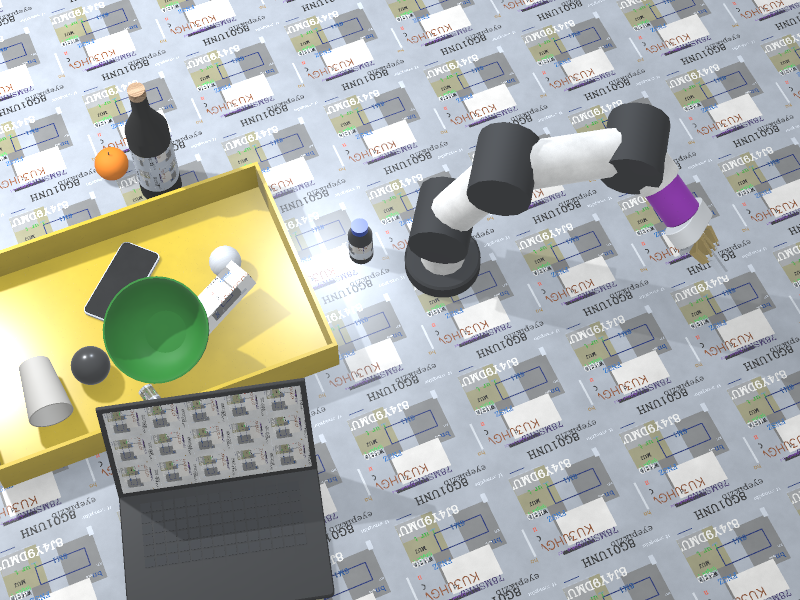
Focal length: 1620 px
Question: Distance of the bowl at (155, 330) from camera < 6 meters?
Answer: Yes.

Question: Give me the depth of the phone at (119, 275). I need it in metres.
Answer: That's 2.87 meters.

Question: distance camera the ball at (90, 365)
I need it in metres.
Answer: It's 2.73 meters away.

